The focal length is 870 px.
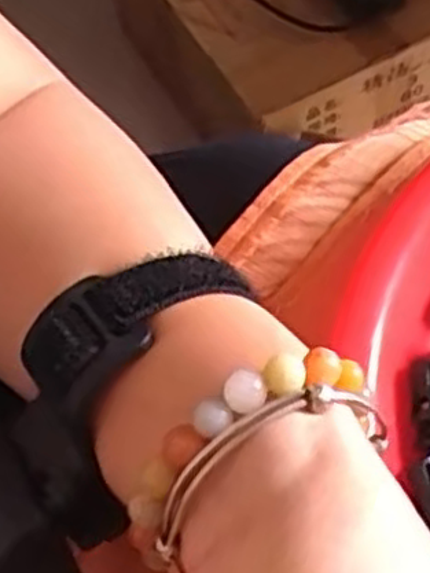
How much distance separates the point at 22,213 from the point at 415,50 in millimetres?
563

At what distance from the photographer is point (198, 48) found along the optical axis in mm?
782

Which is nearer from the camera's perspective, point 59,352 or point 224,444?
point 224,444

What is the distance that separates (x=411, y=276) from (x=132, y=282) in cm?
9.4

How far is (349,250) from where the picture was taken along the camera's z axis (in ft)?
0.978

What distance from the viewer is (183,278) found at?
0.246m

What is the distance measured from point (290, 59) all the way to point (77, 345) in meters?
0.579

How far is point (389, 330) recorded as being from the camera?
281 mm

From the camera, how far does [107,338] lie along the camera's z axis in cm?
23.6

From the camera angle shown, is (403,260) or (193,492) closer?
(193,492)

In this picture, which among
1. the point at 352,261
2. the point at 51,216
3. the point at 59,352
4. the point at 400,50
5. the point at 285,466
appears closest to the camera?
the point at 285,466

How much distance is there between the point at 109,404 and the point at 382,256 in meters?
0.103

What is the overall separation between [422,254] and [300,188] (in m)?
0.056

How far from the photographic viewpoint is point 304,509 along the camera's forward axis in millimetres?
180

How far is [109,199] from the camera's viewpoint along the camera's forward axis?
268mm

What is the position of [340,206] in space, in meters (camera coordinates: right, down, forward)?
(0.045, -0.029, 0.311)

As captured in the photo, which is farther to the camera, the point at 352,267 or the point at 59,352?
the point at 352,267

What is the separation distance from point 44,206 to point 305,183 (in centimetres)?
9.7

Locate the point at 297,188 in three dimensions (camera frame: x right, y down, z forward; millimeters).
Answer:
(30, -36, 316)

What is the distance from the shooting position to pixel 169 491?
21.3 centimetres

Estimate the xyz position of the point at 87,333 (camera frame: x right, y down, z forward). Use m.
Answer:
(-0.033, 0.012, 0.237)

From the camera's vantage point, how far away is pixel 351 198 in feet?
1.023

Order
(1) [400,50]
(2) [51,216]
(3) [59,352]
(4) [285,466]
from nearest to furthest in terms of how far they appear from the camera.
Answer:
(4) [285,466], (3) [59,352], (2) [51,216], (1) [400,50]
